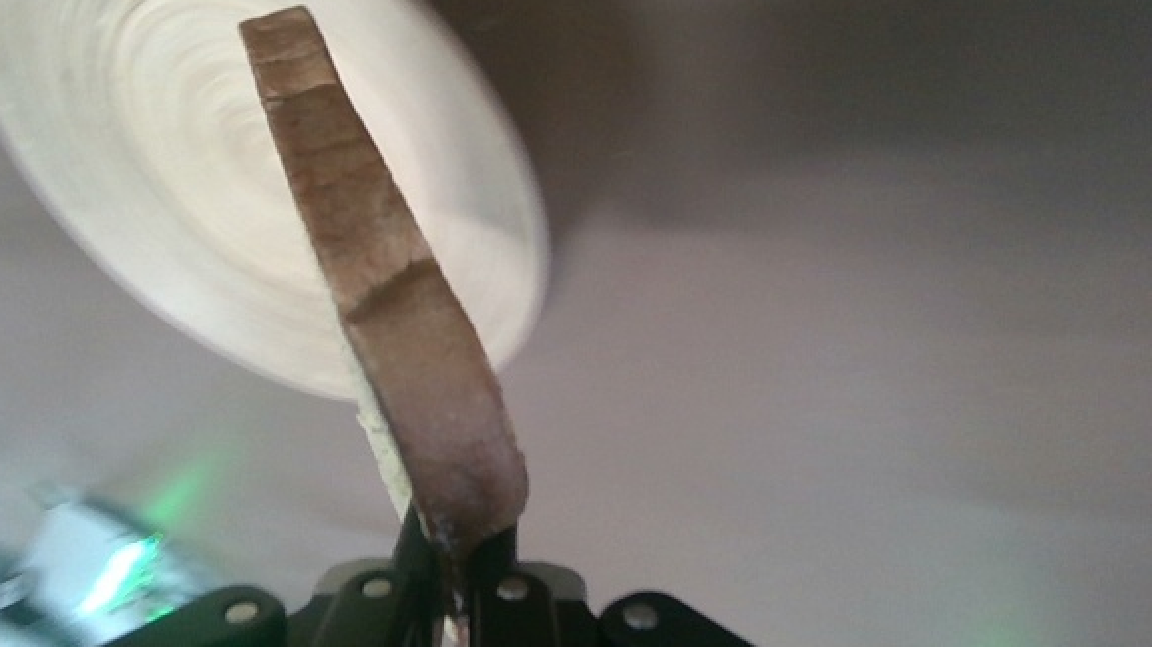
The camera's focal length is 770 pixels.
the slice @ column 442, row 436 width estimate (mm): 19
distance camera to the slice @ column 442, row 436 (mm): 125
